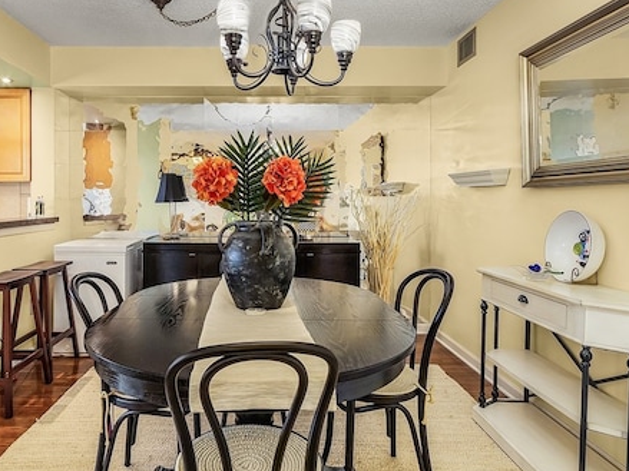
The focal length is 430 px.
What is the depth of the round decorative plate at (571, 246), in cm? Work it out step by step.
Edge pixels: (574, 210), (574, 282)
Physical size ≈ 34.3 cm
Apparent size = 282 - 210 = 72 px
Distance from the camera = focal length × physical size / apparent size = 430 × 34.3 / 72 = 204.8 cm
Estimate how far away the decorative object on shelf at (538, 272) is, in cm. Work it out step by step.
Edge pixels: (519, 266), (560, 277)
Physical size ≈ 20.7 cm
Apparent size = √((560 - 519)² + (277 - 266)²) = 42 px
Distance from the camera = focal length × physical size / apparent size = 430 × 20.7 / 42 = 211.9 cm
